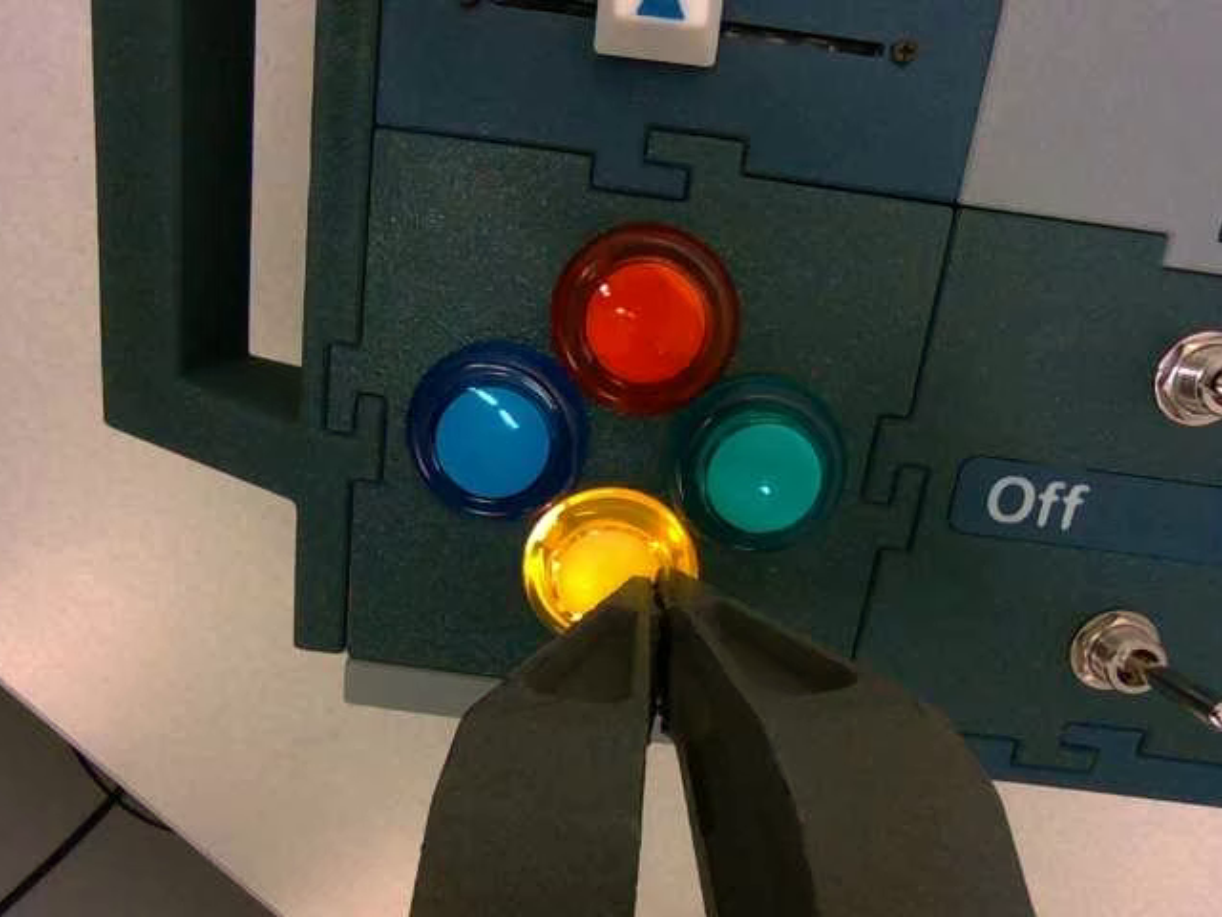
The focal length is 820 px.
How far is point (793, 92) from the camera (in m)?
0.131
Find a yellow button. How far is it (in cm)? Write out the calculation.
Location: (602, 551)
Endpoints: (524, 579), (680, 518)
Span in the image = √((680 - 524)² + (579 - 518)²) = 168 px
True span ≈ 3.1 cm
Distance = focal length · true span / span in the image = 820 · 3.1 / 168 = 15.1 cm
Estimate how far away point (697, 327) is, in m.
0.133
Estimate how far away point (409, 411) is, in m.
0.144
